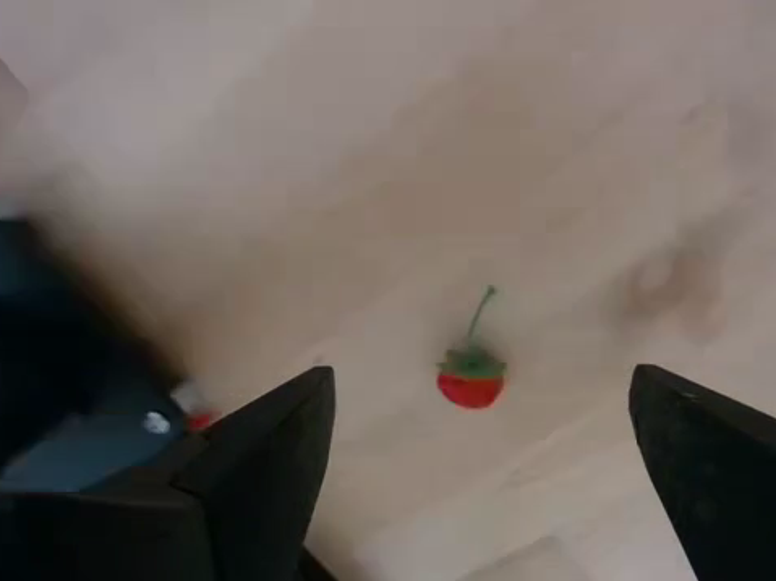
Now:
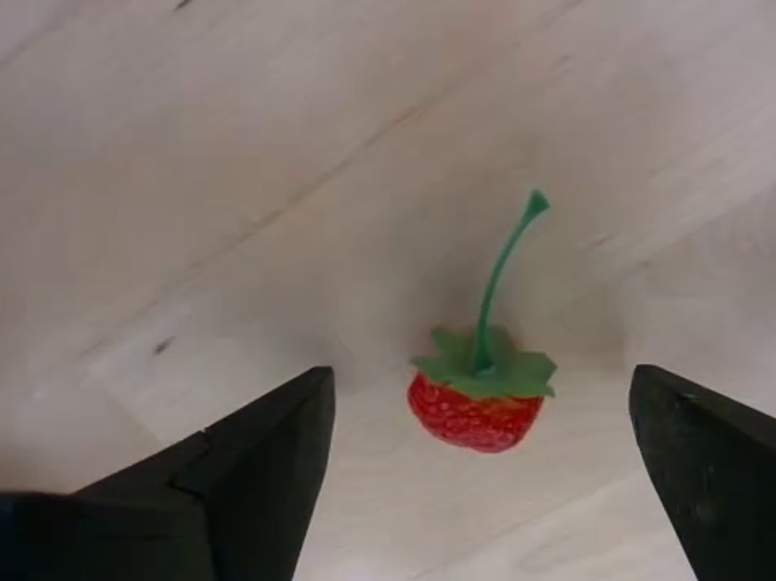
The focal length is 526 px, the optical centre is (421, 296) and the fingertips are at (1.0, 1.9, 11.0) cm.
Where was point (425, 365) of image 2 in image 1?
[443, 366]
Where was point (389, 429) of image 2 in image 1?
[426, 400]
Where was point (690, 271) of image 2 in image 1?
[576, 319]
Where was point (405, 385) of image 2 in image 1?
[435, 377]
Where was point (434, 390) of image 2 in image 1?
[448, 378]
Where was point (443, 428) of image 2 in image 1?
[455, 399]
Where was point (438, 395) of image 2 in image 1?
[450, 381]
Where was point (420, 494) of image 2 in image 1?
[445, 436]
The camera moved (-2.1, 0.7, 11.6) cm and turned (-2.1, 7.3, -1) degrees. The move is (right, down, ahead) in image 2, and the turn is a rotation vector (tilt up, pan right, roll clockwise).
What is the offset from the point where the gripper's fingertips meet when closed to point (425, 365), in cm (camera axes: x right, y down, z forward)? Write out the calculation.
In image 1: (443, 366)
Lens distortion: small
With the camera's turn undone = (443, 366) rotated by (2.1, -7.3, 1) degrees = (375, 346)
Disparity in x = 375 - 425 = -50 px
Pixels from centre = 375 - 421 = -46 px
Depth = (focal length * move right - pixels from centre * move ahead) / disparity = (526 * (-2.1) - (-46) * 11.6) / (-50) = (-1104.6 - (-533.6)) / (-50) = -571 / (-50) = 11.4 cm
Right of the camera = (x - centre x) * depth / focal length = (425 - 421) * 11.4 / 526 = 0.1 cm
Down from the camera = (y - centre y) * depth / focal length = (365 - 296) * 11.4 / 526 = 1.5 cm
From the fingertips = (right, down, depth) - fingertips = (0.1, 1.5, 11.4) - (1.0, 1.9, 11.0) = (-0.9, -0.4, 0.4) cm
Would the fingertips close on that exact spot? yes
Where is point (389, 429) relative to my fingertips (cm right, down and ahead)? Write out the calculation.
In image 1: (426, 400)
Lens distortion: small
With the camera's turn undone = (426, 400) rotated by (2.1, -7.3, 1) degrees = (357, 380)
Disparity in y = 380 - 429 = -49 px
Pixels from centre = 380 - 296 = 84 px
Depth = (focal length * move down - pixels from centre * move ahead) / disparity = (526 * 0.7 - 84 * 11.6) / (-49) = (368.2 - 974.4) / (-49) = -606.2 / (-49) = 12.4 cm
Right of the camera = (x - centre x) * depth / focal length = (389 - 421) * 12.4 / 526 = -0.8 cm
Down from the camera = (y - centre y) * depth / focal length = (429 - 296) * 12.4 / 526 = 3.1 cm
From the fingertips = (right, down, depth) - fingertips = (-0.8, 3.1, 12.4) - (1.0, 1.9, 11.0) = (-1.8, 1.2, 1.4) cm
Would the fingertips close on that exact spot? maybe
